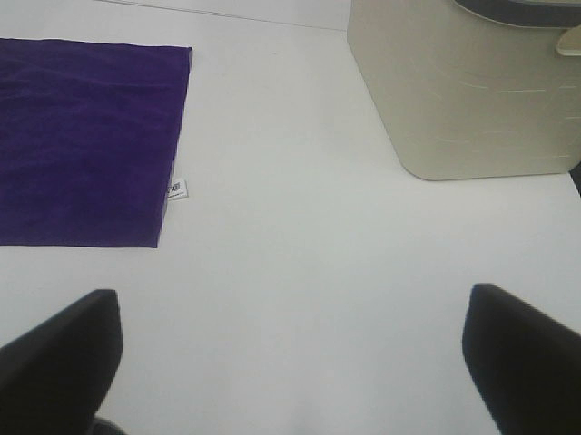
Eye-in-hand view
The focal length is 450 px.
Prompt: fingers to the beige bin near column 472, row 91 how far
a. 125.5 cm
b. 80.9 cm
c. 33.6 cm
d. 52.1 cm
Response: c

